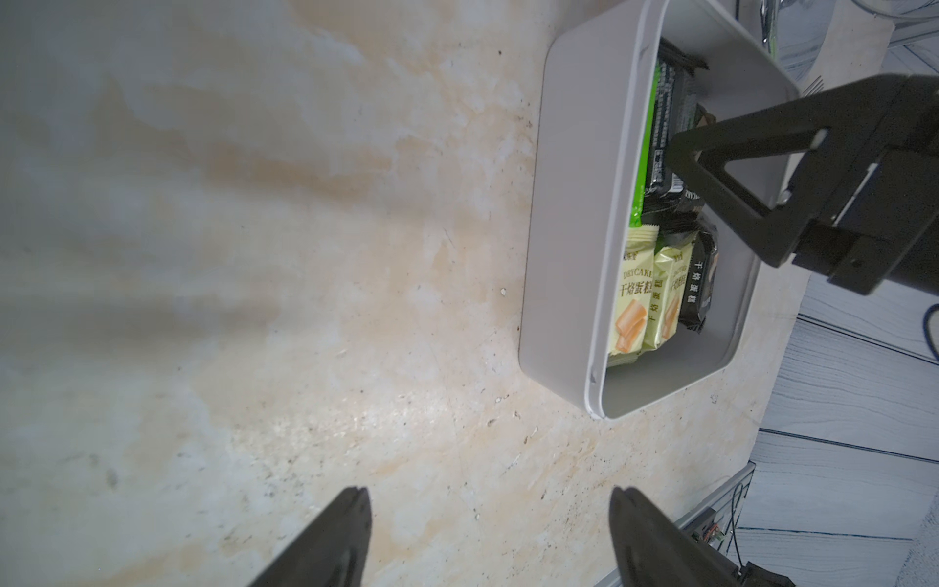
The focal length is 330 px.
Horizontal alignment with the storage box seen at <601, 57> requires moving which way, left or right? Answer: right
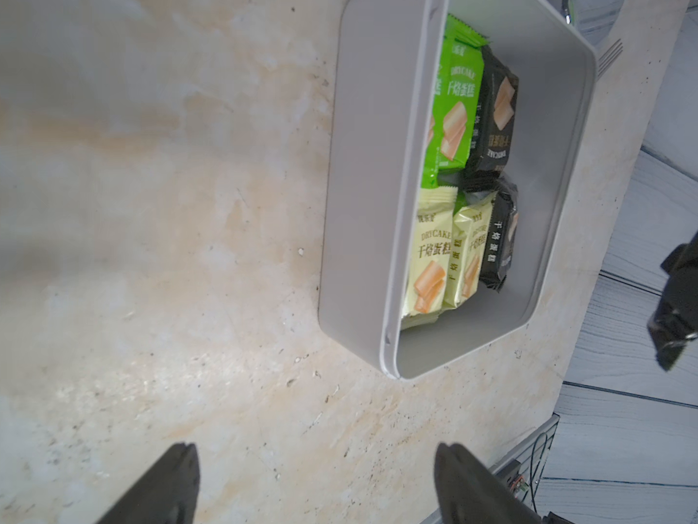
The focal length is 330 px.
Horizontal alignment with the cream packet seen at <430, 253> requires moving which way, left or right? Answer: right
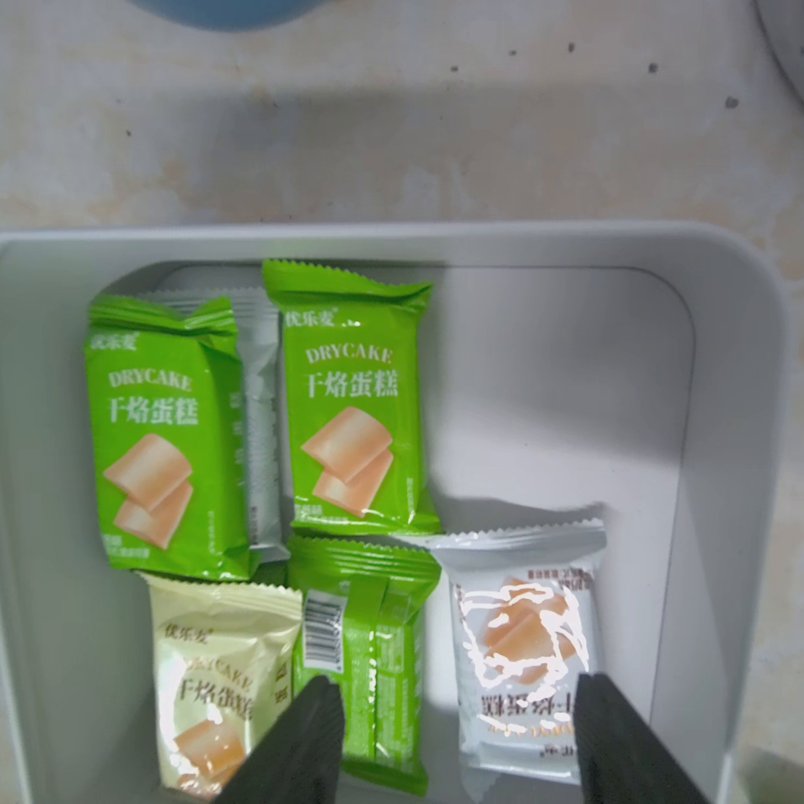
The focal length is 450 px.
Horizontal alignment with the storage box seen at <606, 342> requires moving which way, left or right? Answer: right
